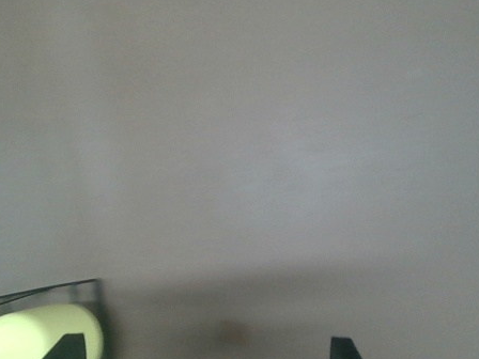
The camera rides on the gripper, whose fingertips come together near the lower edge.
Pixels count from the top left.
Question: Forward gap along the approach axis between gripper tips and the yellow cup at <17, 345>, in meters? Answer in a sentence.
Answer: In the gripper's forward direction, the gap from the tips to the yellow cup at <17, 345> measures 0.135m.

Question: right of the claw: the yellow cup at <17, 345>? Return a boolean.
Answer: false

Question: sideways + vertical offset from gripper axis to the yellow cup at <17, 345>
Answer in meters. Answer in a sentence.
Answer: It's 0.152m to the left and 0.068m down in the gripper's frame.

